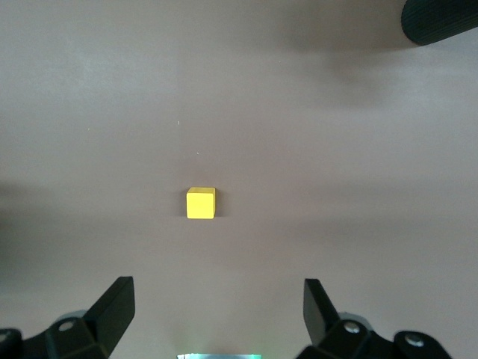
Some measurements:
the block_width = 0.054 m.
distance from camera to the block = 0.534 m.
